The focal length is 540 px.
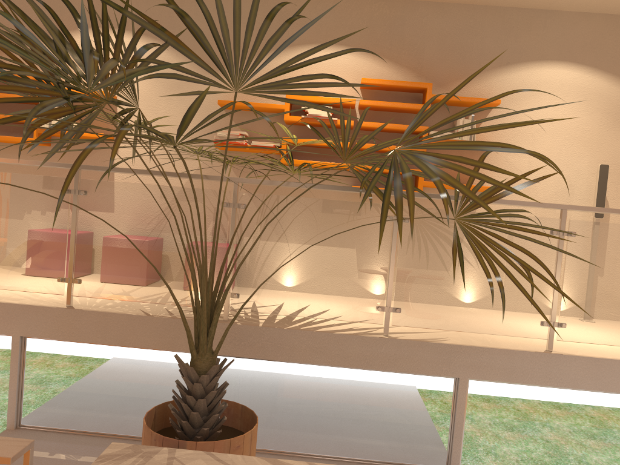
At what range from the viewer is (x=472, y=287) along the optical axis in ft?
10.7

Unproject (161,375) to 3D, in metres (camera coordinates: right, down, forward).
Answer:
(-0.93, 0.90, 3.37)

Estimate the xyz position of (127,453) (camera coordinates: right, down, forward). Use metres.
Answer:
(-0.77, 0.93, 2.27)

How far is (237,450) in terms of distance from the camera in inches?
101

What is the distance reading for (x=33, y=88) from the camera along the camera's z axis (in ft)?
7.62

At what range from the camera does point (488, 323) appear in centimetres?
327

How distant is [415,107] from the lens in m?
4.42

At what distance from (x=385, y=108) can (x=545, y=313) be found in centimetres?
215

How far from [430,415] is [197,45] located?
3541 mm

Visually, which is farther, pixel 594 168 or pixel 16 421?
pixel 594 168

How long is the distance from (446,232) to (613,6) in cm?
273

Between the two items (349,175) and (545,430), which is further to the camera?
(349,175)

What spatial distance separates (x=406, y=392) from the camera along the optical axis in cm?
331

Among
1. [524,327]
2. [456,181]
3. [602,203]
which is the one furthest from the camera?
[602,203]

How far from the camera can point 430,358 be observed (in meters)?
3.26

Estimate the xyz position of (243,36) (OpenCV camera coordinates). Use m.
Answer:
(-0.58, -1.71, 4.68)

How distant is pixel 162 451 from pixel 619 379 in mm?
2647

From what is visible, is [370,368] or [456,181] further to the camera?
[370,368]

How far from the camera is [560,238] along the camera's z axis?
8.57 feet

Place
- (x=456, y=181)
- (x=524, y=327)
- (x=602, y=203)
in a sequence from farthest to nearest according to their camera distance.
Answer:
1. (x=602, y=203)
2. (x=524, y=327)
3. (x=456, y=181)

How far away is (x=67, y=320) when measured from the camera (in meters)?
3.34

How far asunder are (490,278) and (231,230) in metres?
1.63

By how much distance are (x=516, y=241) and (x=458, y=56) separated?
6.84 feet
